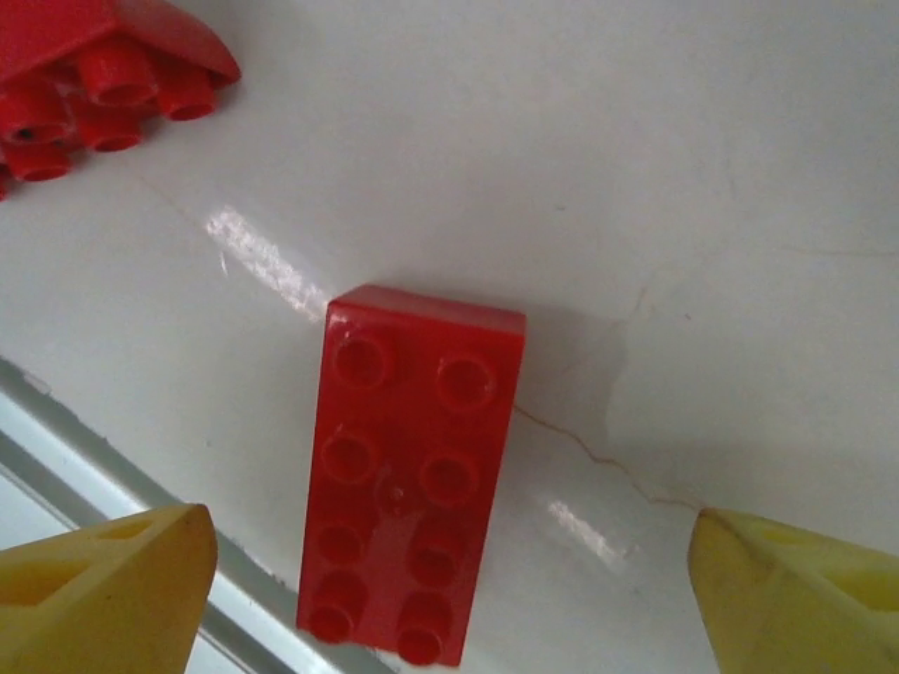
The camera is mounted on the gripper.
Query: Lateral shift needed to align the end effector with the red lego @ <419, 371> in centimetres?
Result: Left 0.6 centimeters.
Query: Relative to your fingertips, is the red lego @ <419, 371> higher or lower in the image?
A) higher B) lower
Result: A
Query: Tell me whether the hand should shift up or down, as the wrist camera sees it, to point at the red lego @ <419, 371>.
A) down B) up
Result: B
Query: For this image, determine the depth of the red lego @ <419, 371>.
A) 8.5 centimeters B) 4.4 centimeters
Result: A
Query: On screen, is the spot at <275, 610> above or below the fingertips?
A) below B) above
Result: A
